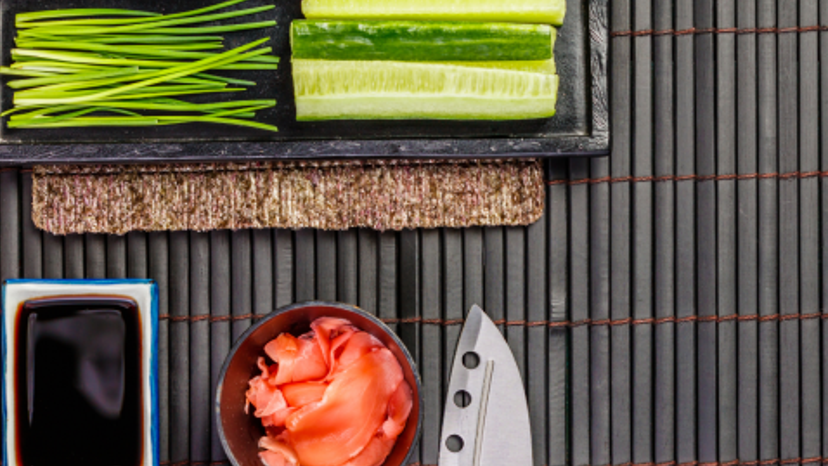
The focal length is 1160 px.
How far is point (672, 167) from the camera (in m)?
0.464
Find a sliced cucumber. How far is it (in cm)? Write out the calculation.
Location: (421, 40)
Edge pixels: (290, 37), (553, 40)
Size in the image = √((553 − 290)² + (40 − 37)²) = 263 px
True size ≈ 10.1 cm
Depth = focal length × true size ÷ size in the image = 1160 × 10.1 ÷ 263 = 44.5 cm
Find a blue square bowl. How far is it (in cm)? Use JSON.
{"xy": [149, 390], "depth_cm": 43.9}
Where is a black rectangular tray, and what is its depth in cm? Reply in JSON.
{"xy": [279, 87], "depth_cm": 45.5}
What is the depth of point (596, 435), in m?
0.467
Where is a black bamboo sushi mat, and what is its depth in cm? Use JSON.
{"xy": [704, 407], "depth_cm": 46.7}
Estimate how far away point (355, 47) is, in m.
0.444
